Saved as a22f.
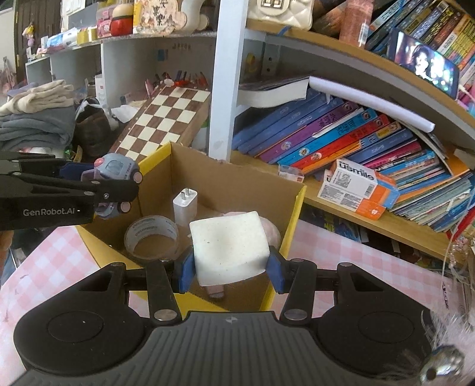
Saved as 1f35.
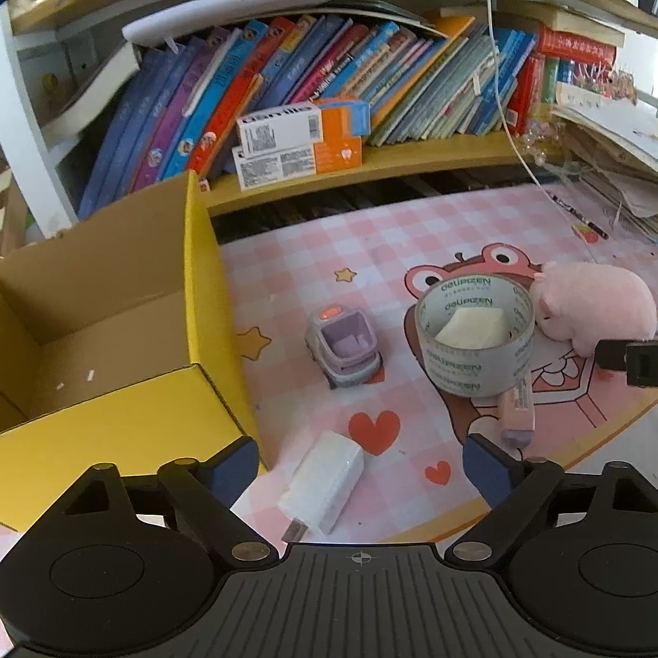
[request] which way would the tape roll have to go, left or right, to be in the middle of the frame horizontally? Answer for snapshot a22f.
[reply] right
